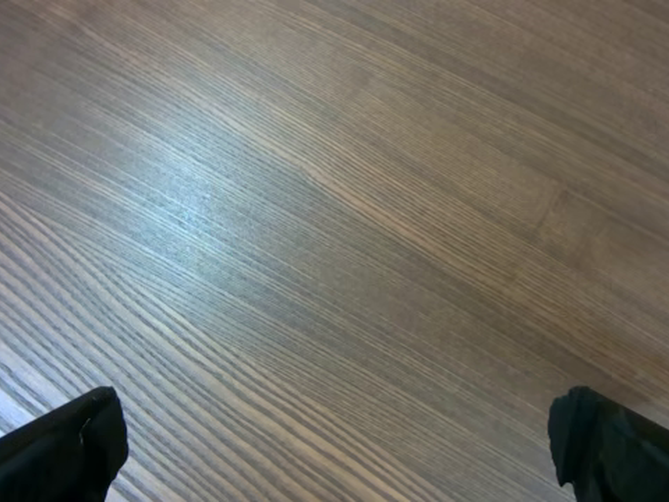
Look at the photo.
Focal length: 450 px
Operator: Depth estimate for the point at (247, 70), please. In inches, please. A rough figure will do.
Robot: About 13 inches.
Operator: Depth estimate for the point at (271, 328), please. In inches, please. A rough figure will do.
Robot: About 12 inches.
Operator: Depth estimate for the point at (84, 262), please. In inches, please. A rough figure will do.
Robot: About 12 inches.
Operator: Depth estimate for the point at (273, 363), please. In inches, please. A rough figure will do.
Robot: About 11 inches.
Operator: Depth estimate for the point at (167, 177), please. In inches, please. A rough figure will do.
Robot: About 12 inches.
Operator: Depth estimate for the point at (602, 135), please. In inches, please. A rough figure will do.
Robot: About 13 inches.
